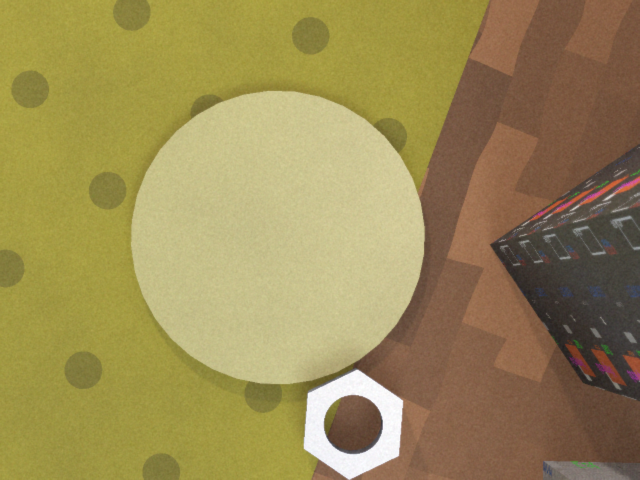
* **the coaster near column 277, row 237 distance from viewpoint:** 0.639 metres
* **range to pixel column 296, row 83:** 0.646 metres
* **camera-to-pixel column 126, row 475 distance:** 0.641 metres
* **lens-to-nut near column 362, row 456 distance:** 0.624 metres
* **pixel column 490, row 443 behind pixel column 568, row 248 (depth):** 0.164 metres
* **the nut near column 362, row 456 to the coaster near column 277, row 237 straight line:** 0.081 metres
